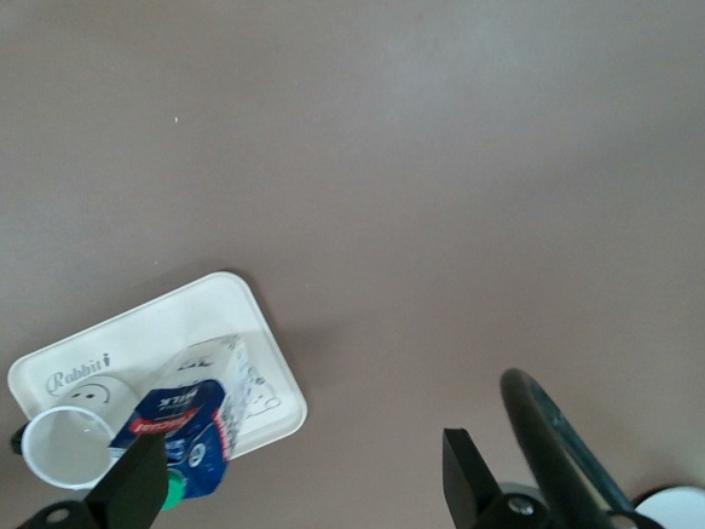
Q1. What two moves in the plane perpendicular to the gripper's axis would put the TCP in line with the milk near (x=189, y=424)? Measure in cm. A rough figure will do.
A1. To center the milk near (x=189, y=424) on the tool axis, the gripper moves 10 centimeters to the left and 9 centimeters down.

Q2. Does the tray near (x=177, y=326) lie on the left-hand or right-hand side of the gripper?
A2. Left, no doubt.

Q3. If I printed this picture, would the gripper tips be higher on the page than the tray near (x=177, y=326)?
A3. No.

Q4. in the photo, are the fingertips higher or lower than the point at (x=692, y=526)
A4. In the photo, the fingertips appear higher than the point at (x=692, y=526).

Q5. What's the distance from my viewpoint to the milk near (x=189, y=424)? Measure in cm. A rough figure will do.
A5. 37 centimeters, roughly.

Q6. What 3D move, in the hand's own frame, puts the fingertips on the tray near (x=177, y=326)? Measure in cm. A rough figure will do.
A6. In the gripper frame, the offset from the fingertips to the tray near (x=177, y=326) is 17 centimeters to the left, 5 centimeters down and 38 centimeters forward.

